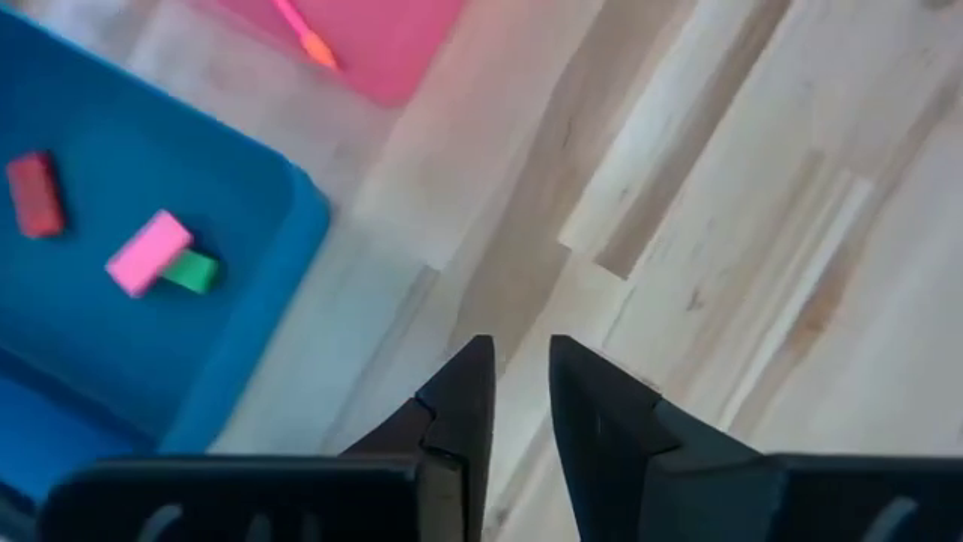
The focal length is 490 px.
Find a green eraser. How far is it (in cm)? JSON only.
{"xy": [191, 271], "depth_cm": 26.7}
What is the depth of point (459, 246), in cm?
26.8
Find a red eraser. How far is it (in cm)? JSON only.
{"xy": [27, 170], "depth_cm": 27.1}
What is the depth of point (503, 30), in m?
0.267
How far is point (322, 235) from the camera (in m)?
0.267
